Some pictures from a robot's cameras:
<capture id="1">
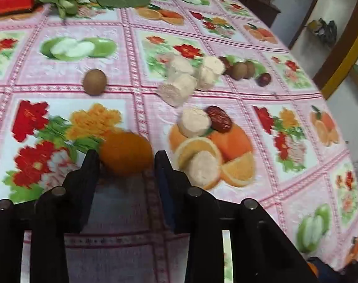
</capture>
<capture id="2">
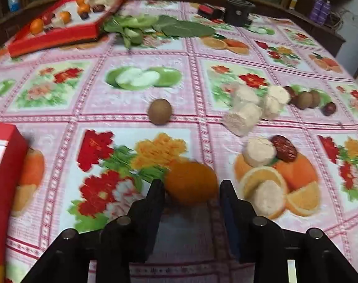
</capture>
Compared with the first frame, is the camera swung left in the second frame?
Yes
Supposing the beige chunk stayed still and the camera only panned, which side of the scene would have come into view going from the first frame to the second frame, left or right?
Left
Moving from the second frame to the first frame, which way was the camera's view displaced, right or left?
Right
